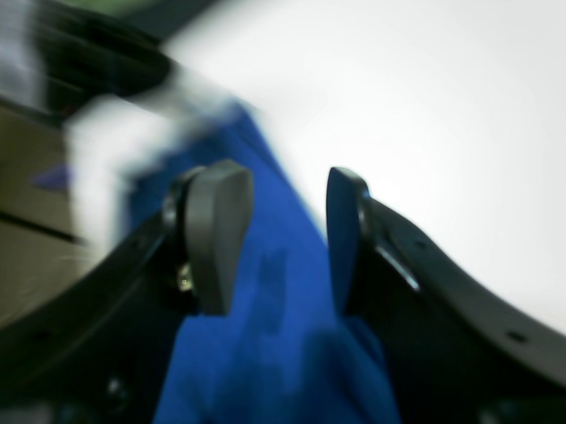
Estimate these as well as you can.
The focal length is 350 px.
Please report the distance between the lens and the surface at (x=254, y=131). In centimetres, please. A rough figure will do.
It's about 26 cm away.
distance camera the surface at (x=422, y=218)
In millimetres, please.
178 mm or so.
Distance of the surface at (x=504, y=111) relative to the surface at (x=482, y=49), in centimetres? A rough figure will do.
About 5 cm, straight-line.
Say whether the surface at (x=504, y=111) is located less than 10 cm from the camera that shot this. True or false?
False.
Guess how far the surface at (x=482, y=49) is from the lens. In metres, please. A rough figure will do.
It's about 0.20 m away.
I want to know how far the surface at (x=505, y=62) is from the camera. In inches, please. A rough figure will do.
I'd estimate 8 in.
